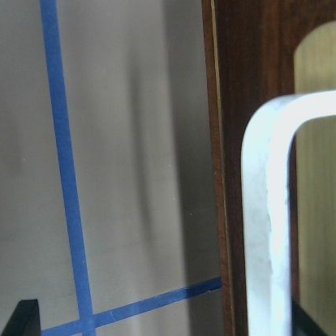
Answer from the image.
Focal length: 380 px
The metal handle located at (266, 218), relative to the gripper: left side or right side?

Right

